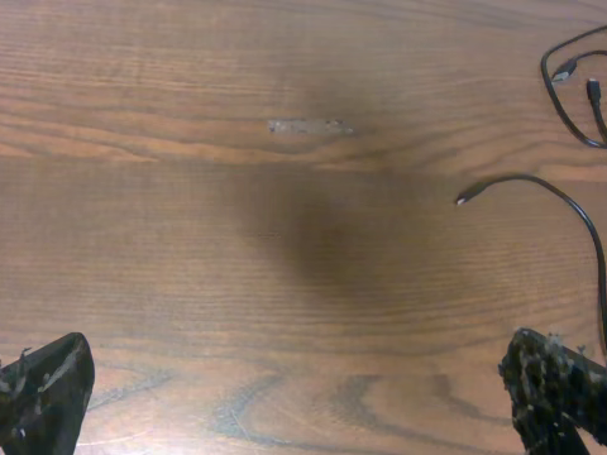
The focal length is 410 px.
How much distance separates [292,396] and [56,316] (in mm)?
193

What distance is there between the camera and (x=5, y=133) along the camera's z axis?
0.35m

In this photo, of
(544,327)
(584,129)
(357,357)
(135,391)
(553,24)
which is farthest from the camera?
(553,24)

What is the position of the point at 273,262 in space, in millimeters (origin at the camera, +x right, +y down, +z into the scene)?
(-25, 29, 347)

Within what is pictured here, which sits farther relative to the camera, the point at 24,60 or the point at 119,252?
the point at 24,60

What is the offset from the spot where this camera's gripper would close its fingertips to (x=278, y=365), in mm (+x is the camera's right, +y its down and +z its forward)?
(-16, 74, 225)

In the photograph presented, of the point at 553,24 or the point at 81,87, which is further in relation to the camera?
the point at 553,24

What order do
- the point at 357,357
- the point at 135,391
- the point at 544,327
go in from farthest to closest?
the point at 544,327, the point at 357,357, the point at 135,391

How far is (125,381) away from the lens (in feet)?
0.99

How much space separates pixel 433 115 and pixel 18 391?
1.371 ft

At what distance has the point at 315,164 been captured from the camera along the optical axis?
38.2 cm

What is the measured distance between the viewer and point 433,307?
35.1cm

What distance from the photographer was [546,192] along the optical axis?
0.40 metres

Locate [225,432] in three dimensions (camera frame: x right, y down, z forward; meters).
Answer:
(-0.057, 0.151, 0.300)

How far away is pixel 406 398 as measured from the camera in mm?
325

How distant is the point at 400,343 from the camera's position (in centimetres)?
33.8

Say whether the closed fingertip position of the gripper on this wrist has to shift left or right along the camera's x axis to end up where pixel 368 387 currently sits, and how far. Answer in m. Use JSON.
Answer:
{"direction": "right", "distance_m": 0.054}

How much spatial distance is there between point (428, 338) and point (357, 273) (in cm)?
7.8

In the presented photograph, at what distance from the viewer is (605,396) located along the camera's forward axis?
0.07m

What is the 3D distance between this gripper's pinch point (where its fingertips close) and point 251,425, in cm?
24.0

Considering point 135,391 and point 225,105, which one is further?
point 225,105

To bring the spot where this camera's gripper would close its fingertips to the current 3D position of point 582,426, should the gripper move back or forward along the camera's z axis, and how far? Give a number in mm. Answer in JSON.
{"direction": "back", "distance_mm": 22}

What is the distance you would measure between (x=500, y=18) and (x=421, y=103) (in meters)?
0.17

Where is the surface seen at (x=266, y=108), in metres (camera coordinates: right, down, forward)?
(-0.036, -0.116, 0.396)

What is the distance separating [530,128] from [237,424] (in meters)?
0.40

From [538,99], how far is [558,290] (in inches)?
8.14

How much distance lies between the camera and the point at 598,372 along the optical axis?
75 mm
